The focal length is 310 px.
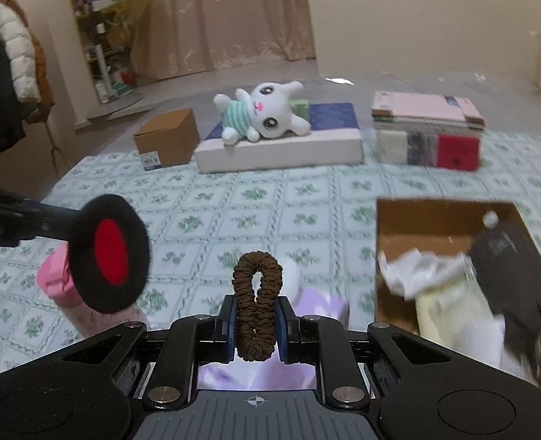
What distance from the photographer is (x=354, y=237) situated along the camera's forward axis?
1.467 ft

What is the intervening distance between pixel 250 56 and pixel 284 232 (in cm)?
191.7

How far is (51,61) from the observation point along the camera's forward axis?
132.9cm

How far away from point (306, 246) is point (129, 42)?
2.34 meters

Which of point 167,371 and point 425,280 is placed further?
point 425,280

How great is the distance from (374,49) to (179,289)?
1327mm

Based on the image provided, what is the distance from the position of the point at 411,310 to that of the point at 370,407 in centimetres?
30.7

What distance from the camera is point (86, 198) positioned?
27.28 inches

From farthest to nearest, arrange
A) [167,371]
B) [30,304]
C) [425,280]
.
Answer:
[30,304]
[425,280]
[167,371]

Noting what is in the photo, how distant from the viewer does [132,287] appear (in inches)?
7.67

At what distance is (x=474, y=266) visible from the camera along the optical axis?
29.9 centimetres

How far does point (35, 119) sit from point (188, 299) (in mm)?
1267

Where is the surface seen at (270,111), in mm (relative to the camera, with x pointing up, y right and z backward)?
(217, 1, -603)

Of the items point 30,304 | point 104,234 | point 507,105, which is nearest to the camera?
point 104,234

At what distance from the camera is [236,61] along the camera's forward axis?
2021mm

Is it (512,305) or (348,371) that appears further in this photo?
(512,305)

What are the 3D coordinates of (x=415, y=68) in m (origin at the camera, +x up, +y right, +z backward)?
(0.703, 0.680, -1.231)

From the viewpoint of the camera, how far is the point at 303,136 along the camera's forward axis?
62.5 cm

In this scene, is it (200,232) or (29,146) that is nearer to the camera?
(200,232)

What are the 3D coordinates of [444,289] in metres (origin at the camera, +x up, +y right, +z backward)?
(-0.067, 0.172, -0.270)

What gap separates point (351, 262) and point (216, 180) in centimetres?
35.7

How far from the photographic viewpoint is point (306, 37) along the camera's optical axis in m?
1.80

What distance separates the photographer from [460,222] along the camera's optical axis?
0.39 metres
